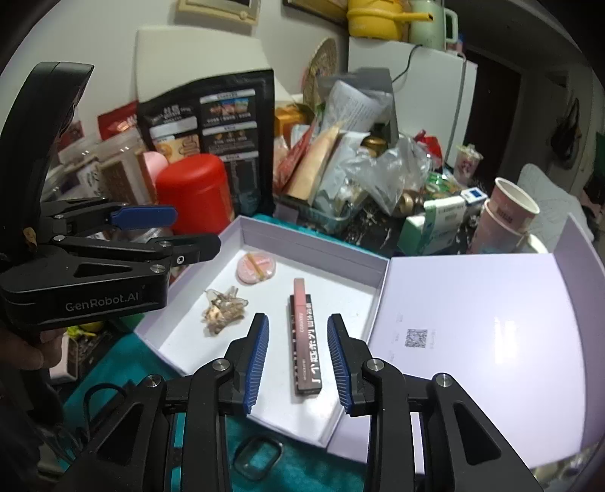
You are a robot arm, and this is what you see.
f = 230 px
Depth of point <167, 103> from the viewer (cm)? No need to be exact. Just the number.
27
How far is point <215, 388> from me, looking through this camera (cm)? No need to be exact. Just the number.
6
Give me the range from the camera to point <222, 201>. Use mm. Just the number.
291
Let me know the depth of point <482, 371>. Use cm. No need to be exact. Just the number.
12
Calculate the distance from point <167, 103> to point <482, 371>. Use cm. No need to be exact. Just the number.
51
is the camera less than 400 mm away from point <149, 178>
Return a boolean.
True
